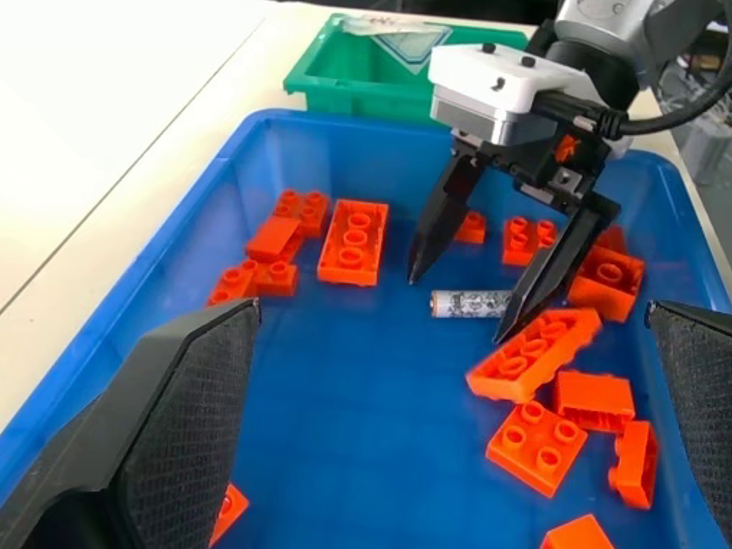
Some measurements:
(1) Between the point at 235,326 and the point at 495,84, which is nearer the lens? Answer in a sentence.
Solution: That would be the point at 235,326.
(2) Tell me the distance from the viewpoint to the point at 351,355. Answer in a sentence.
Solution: The camera is 0.263 metres from the point at 351,355.
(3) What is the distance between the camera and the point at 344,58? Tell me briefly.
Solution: About 0.402 metres.
